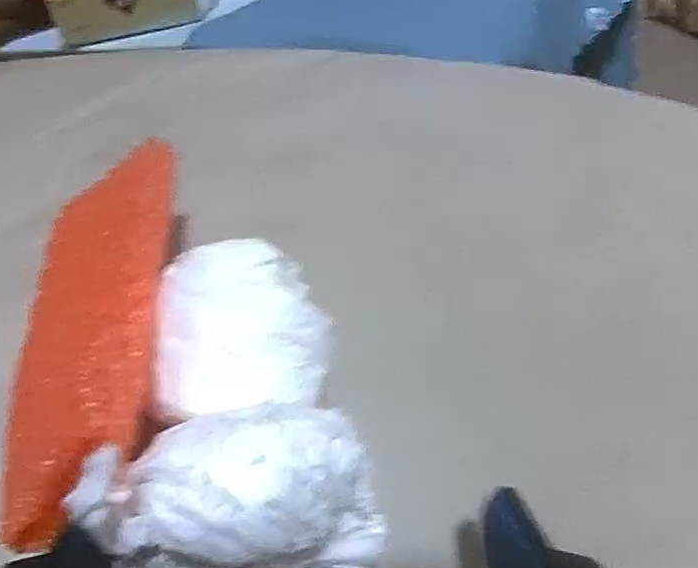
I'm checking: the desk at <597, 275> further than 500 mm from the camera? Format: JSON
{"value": false}
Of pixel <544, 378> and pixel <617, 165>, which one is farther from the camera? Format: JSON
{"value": "pixel <617, 165>"}
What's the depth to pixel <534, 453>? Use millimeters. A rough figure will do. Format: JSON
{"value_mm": 146}
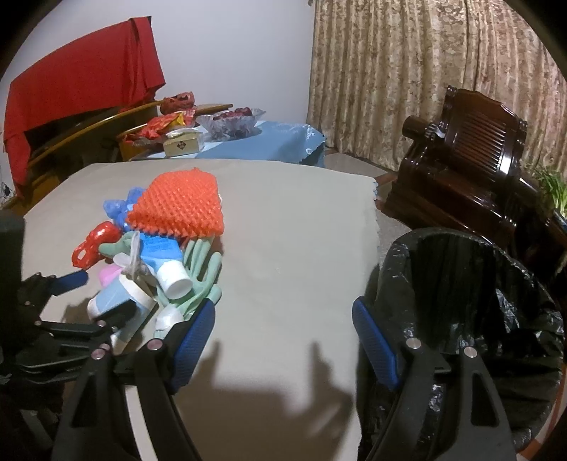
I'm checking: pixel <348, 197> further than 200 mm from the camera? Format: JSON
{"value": true}
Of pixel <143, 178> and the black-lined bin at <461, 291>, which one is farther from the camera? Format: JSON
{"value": "pixel <143, 178>"}
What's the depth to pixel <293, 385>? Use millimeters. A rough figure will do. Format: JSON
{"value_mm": 149}
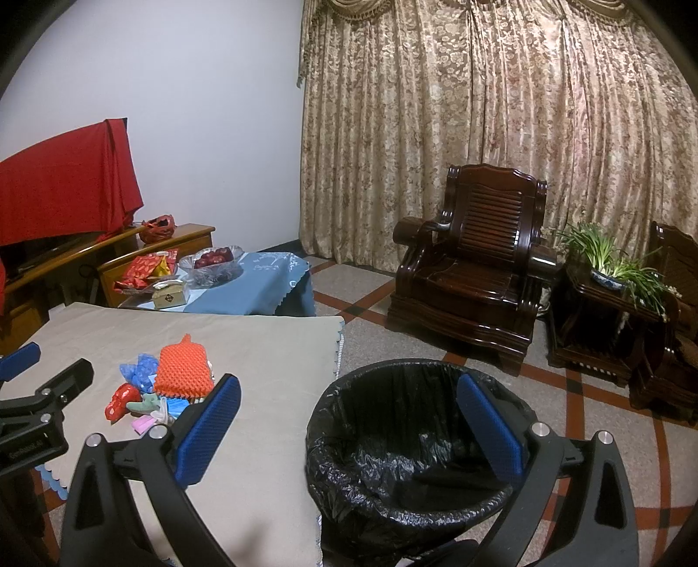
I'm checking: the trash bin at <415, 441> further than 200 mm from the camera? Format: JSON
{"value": true}
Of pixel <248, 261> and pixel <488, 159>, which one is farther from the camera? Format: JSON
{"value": "pixel <488, 159>"}
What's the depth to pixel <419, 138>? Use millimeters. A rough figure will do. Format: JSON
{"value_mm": 1810}
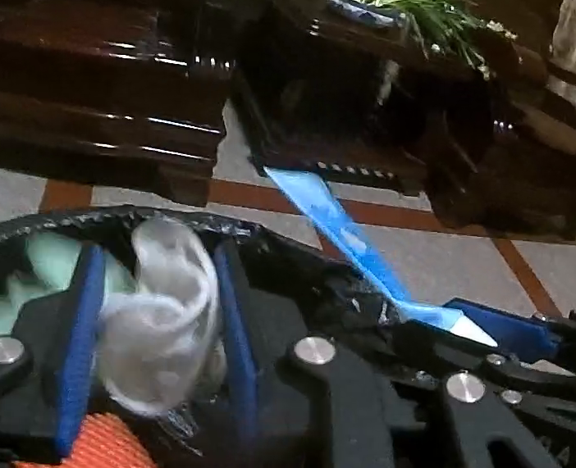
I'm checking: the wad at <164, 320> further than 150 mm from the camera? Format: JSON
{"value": false}
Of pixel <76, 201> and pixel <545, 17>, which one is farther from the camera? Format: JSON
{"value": "pixel <545, 17>"}
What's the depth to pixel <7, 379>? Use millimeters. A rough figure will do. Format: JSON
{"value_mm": 69}
